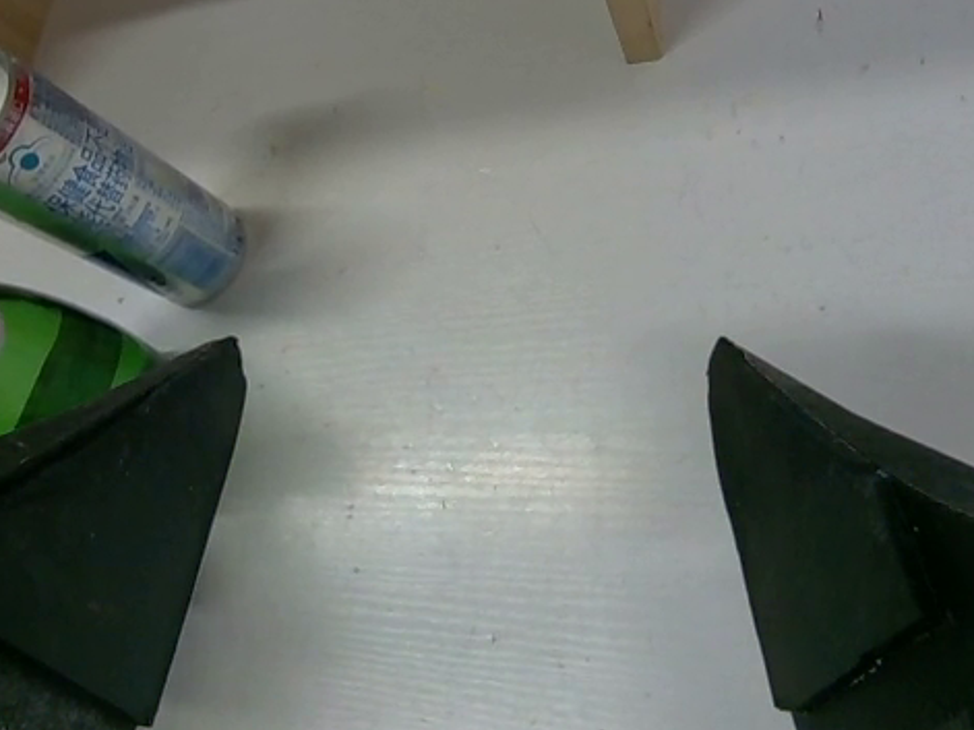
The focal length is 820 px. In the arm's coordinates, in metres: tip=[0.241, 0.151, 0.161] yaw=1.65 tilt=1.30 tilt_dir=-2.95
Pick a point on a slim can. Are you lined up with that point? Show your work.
Slim can: at (71, 176)
Spot straight below the gripper: (649, 483)
Error right in the image: about -0.182 m
Error up in the image: about 0.102 m
Image right, in the arm's axes = (cos(yaw), sin(yaw)) = (cos(1.65), sin(1.65)) = (-0.079, 0.997)
Image up, in the arm's axes = (-sin(yaw), cos(yaw)) = (-0.997, -0.079)
Move = error right * image right + error up * image up = -0.182 * (-0.079, 0.997) + 0.102 * (-0.997, -0.079) = (-0.087, -0.190) m
Target = tip + move = (0.241, 0.151) + (-0.087, -0.190) = (0.154, -0.039) m
Distance to move = sqrt((-0.087)^2 + (-0.190)^2) = 0.209 m
Lined up (within 0.02 m)? 0.209 >= 0.02, so no
